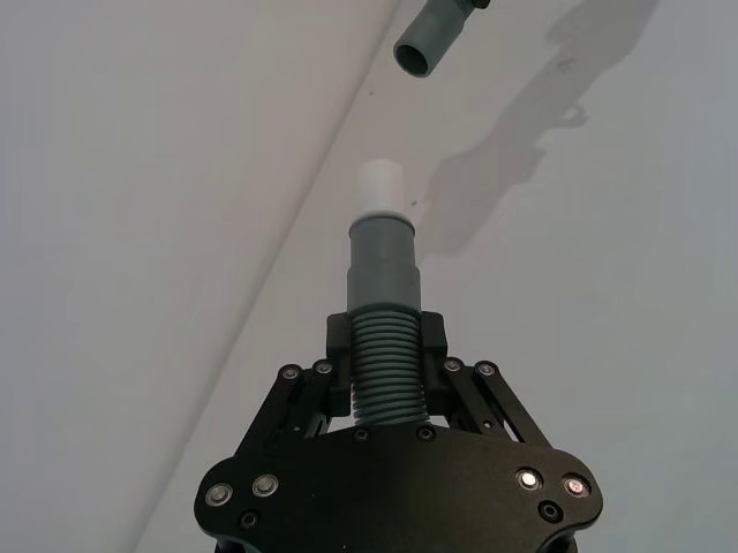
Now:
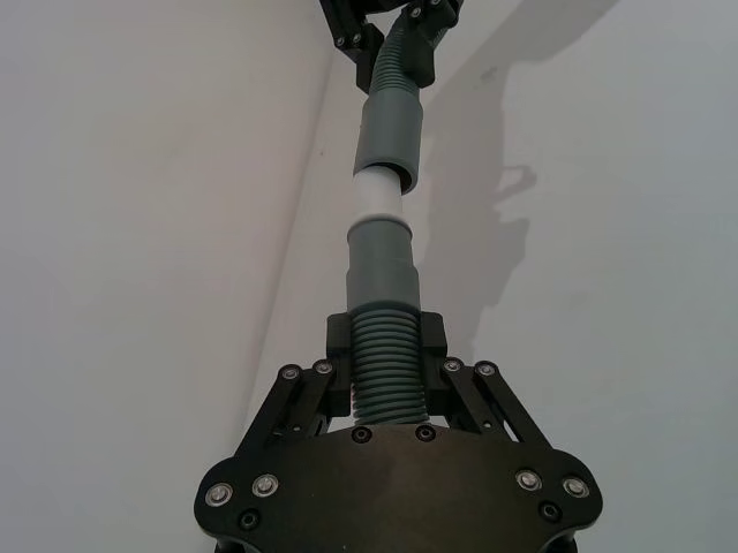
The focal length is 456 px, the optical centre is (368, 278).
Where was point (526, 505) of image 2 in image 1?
on the gripper
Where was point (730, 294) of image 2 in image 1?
out of view
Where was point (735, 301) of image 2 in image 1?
out of view
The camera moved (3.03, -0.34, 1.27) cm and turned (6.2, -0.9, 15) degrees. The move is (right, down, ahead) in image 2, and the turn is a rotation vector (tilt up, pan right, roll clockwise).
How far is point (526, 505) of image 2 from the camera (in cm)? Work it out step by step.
In image 1: it moves with the camera, so can't triangulate
Depth by eye ≈ 10.2 cm
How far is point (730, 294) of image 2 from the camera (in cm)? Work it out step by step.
In image 1: out of view, so can't triangulate
Depth by eye ≈ 21.8 cm
